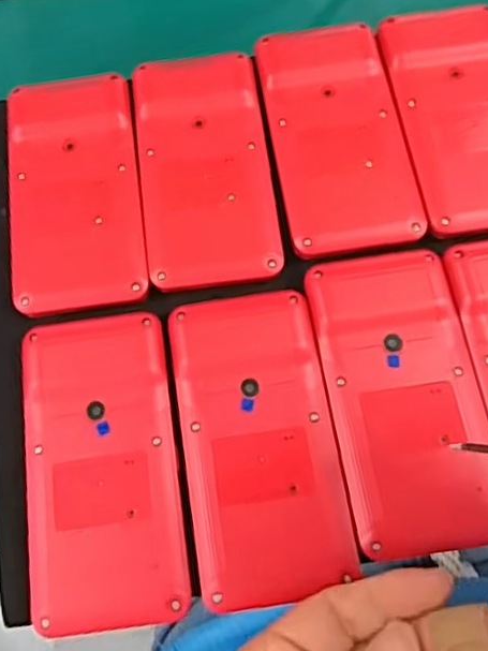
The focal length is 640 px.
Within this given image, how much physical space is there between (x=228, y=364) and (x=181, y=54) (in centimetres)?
19.3

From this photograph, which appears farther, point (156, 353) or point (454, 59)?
point (454, 59)

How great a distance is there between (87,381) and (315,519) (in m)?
0.108

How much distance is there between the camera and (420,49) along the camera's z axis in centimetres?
31.5

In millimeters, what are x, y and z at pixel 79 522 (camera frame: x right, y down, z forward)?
(-66, 77, 266)

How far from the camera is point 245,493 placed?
0.270 m

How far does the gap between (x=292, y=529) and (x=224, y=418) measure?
4.9cm

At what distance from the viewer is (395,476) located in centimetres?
27.3

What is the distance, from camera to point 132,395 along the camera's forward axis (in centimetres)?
27.7

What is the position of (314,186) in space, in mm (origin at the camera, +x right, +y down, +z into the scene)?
(33, -67, 302)

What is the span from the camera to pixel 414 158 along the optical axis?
12.00 inches

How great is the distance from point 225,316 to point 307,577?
10.5 cm

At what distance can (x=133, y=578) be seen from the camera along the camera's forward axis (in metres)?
0.262

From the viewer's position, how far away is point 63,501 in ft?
0.879

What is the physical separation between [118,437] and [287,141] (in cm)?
15.7

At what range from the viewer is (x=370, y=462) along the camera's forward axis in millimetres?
273

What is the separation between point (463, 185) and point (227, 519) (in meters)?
0.182

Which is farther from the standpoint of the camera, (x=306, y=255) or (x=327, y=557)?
(x=306, y=255)

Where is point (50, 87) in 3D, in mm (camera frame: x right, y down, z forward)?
(-98, -121, 307)

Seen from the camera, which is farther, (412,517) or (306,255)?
(306,255)

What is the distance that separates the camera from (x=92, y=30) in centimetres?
35.9
